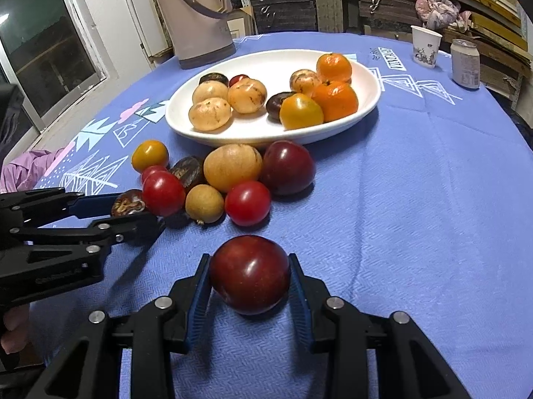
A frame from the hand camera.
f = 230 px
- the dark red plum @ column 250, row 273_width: 3.9 centimetres.
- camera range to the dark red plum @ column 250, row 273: 9.9 centimetres.
